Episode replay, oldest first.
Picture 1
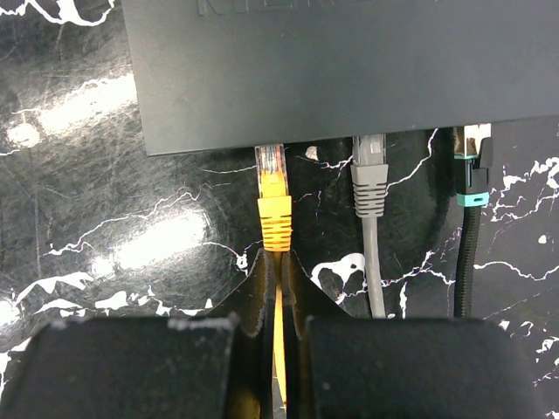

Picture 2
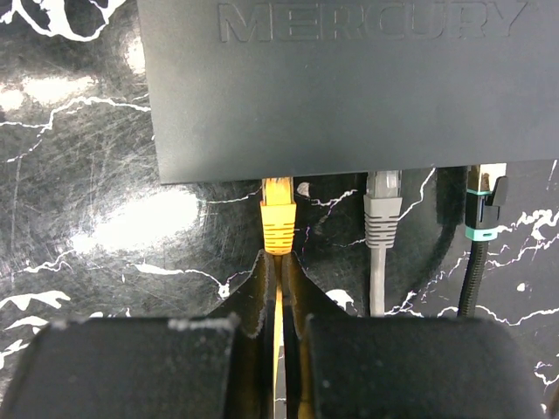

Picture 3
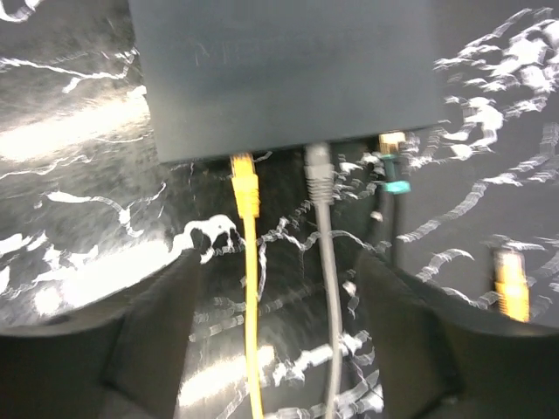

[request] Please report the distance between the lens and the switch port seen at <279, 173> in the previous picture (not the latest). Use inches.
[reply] Around 4.7 in
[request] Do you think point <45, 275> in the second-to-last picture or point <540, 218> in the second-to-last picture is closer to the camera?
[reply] Point <45, 275> in the second-to-last picture
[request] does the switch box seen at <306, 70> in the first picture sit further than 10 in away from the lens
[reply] No
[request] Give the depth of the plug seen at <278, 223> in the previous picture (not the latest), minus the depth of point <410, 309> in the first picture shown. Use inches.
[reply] -1.3 in
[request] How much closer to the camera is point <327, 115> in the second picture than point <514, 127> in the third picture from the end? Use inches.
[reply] 1.6 in
